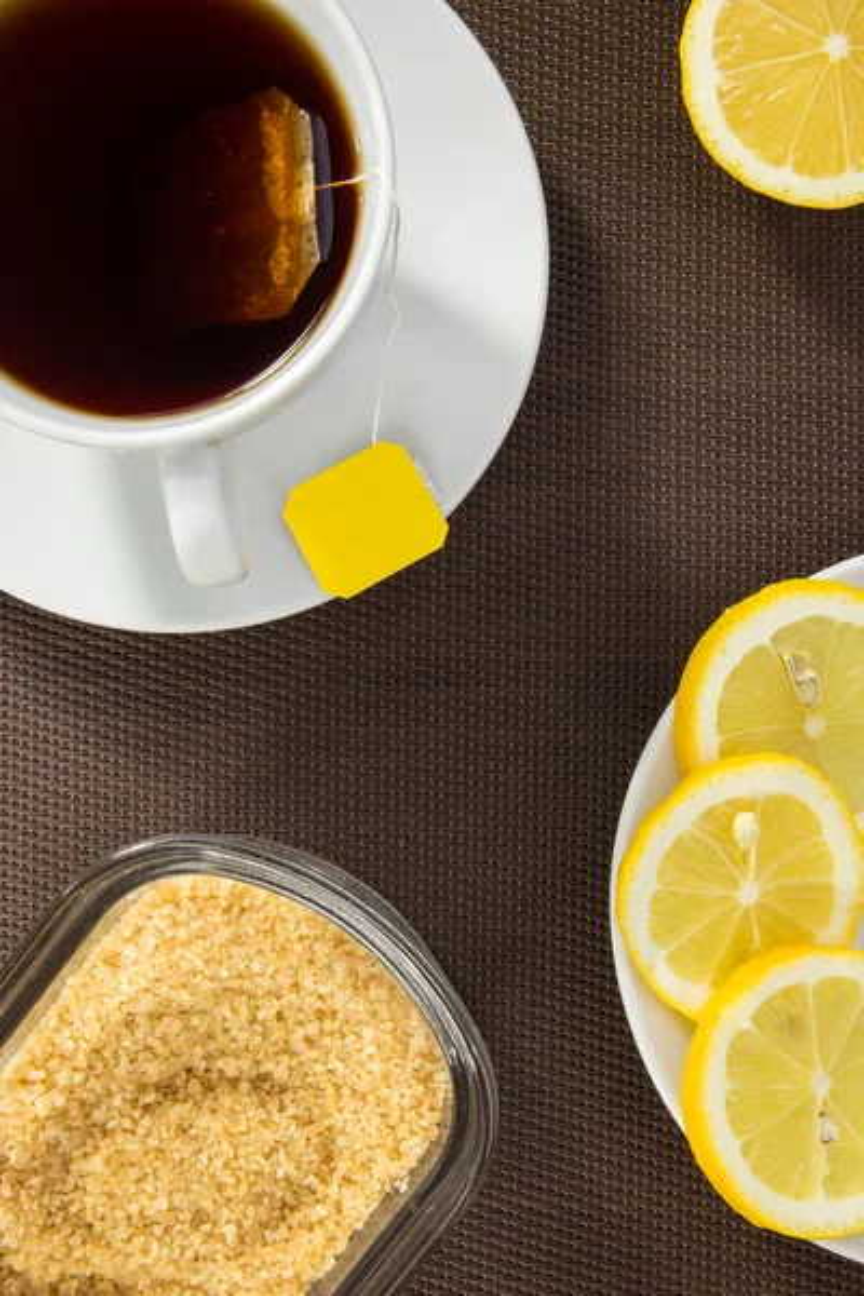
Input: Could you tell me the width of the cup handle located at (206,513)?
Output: ~1.4 cm
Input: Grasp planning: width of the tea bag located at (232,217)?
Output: ~4.8 cm
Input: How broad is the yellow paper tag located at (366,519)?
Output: ~2.9 cm
